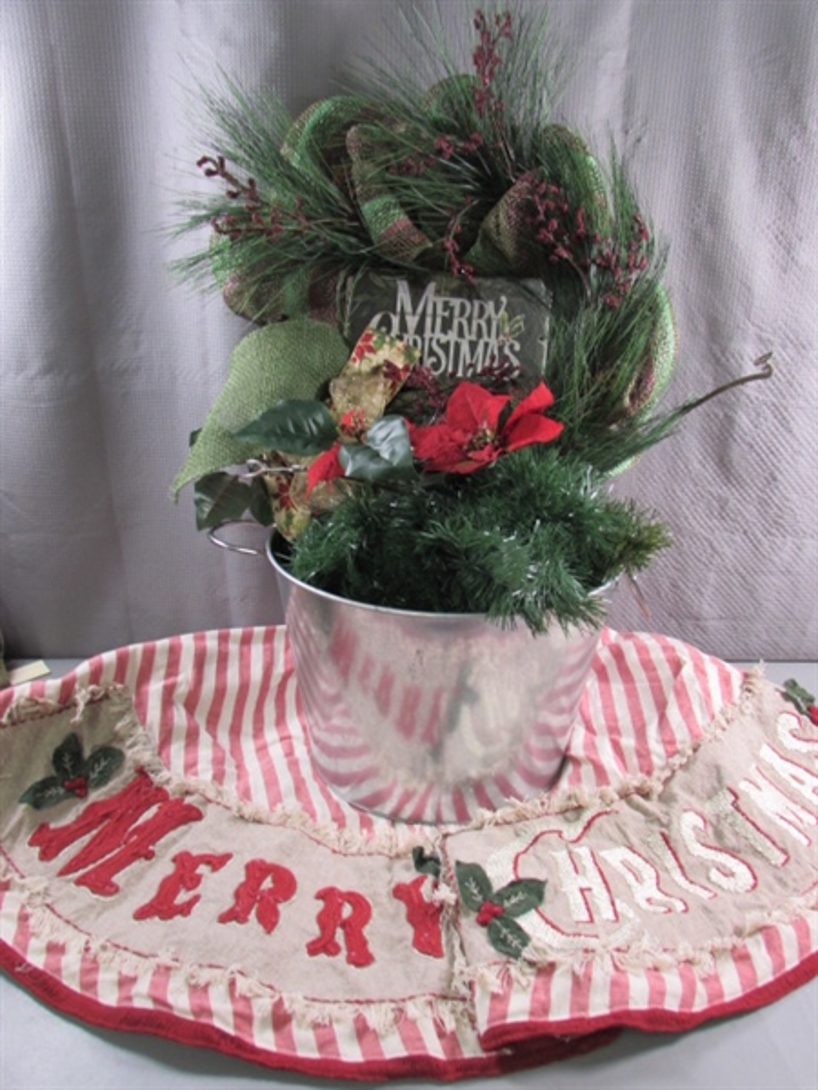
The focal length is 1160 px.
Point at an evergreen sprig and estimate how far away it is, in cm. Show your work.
Location: (482, 542)
Endpoints: (293, 553), (664, 535)
Span in pixels = sqrt((664 - 293)^2 + (553 - 535)^2) = 371 px
Real span: about 31.2 cm
Depth = focal length * real span / span in pixels = 1160 * 31.2 / 371 = 97.6 cm
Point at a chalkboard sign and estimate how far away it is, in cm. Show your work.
Location: (457, 320)
Endpoints: (348, 302), (546, 335)
Span in pixels = sqrt((546 - 348)^2 + (335 - 302)^2) = 201 px
Real span: about 19.5 cm
Depth = focal length * real span / span in pixels = 1160 * 19.5 / 201 = 112.5 cm
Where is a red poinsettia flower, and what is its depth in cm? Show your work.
Location: (482, 429)
Endpoints: (413, 449), (553, 402)
Span in pixels = sqrt((553 - 413)^2 + (449 - 402)^2) = 148 px
Real span: about 12.2 cm
Depth = focal length * real span / span in pixels = 1160 * 12.2 / 148 = 95.6 cm
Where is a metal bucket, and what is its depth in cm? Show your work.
Location: (431, 702)
Endpoints: (297, 669), (569, 734)
Span in pixels = sqrt((569 - 297)^2 + (734 - 669)^2) = 280 px
Real span: about 25.6 cm
Depth = focal length * real span / span in pixels = 1160 * 25.6 / 280 = 106.1 cm
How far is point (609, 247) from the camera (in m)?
1.057
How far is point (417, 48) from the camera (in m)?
1.170
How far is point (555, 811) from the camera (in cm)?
108.6
